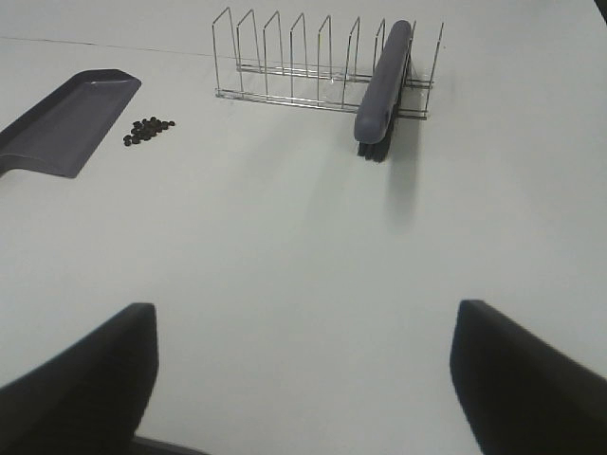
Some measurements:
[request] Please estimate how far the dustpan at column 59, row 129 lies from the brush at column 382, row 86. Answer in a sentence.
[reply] The distance from the dustpan at column 59, row 129 to the brush at column 382, row 86 is 16.5 in.
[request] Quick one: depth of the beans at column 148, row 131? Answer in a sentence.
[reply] Seen from the camera, the beans at column 148, row 131 lie at a depth of 24.1 in.
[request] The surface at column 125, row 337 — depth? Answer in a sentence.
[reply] The distance between the lens and the surface at column 125, row 337 is 3.9 in.
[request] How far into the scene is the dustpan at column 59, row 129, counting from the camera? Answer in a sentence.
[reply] The camera depth at the dustpan at column 59, row 129 is 24.3 in.
